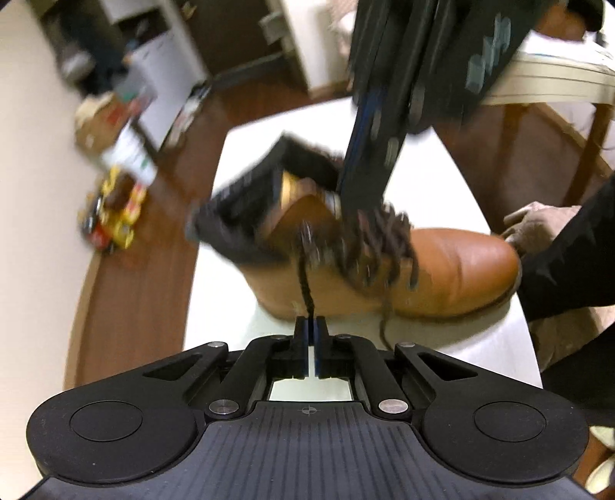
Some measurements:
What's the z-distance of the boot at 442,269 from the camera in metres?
Around 0.23 m.
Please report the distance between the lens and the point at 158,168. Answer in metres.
It's roughly 2.03 m from the lens.
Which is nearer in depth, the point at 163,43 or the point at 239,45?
The point at 163,43 is nearer the lens.
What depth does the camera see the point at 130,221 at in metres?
The depth is 1.59 m.
